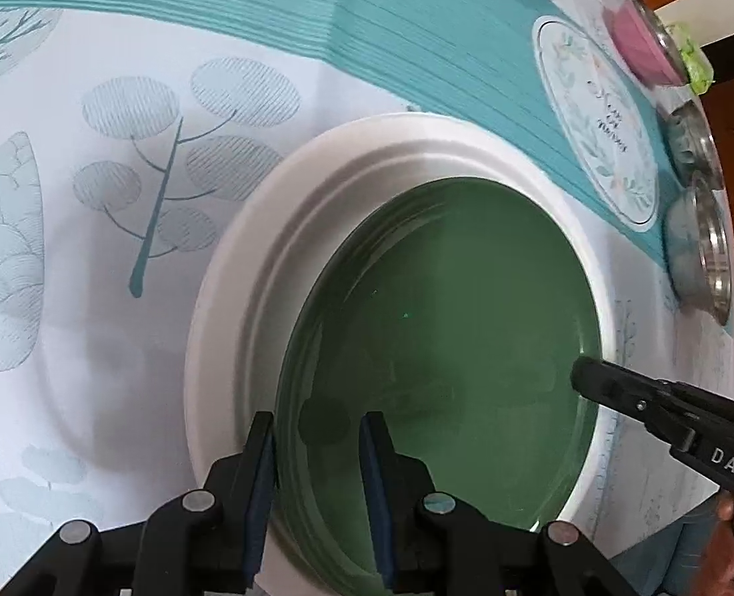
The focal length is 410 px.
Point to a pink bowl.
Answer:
(644, 40)

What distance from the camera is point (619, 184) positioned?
0.282 meters

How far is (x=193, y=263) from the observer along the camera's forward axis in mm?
129

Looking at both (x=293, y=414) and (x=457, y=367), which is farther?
(x=457, y=367)

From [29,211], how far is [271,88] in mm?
104

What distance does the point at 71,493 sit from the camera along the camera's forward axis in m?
0.100

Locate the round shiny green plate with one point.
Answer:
[443, 351]

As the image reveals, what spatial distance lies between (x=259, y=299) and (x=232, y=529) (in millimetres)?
69

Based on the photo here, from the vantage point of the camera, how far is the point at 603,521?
243 mm

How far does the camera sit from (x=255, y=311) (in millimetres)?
119

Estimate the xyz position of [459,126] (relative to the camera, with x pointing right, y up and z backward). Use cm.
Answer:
(4.2, 7.6, -16.8)

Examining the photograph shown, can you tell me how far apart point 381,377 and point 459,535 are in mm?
75

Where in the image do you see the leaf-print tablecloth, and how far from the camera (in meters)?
[50, 243], 0.106 meters

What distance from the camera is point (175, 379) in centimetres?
12.3

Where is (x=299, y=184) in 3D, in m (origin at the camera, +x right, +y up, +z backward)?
(-0.021, 0.037, -0.129)

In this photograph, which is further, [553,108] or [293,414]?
[553,108]

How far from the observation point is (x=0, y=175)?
9.7cm

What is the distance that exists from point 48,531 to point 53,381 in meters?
0.056

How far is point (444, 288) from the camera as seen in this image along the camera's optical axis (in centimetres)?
15.3

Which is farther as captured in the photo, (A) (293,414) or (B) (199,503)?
(A) (293,414)
